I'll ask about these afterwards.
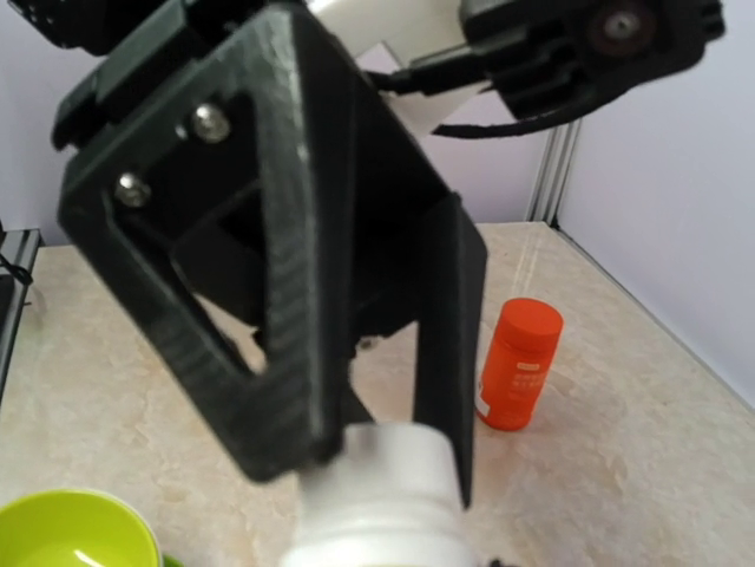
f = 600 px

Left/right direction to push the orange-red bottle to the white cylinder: left.
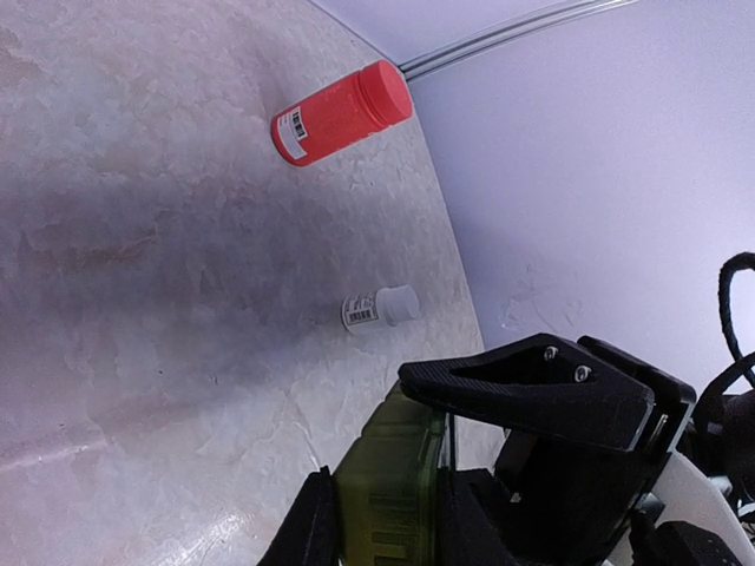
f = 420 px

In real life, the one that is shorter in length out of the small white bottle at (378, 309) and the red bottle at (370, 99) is the small white bottle.
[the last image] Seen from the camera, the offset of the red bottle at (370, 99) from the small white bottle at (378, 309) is 6 mm to the left, 154 mm up and 51 mm back.
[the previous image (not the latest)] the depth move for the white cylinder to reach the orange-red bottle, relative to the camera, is farther
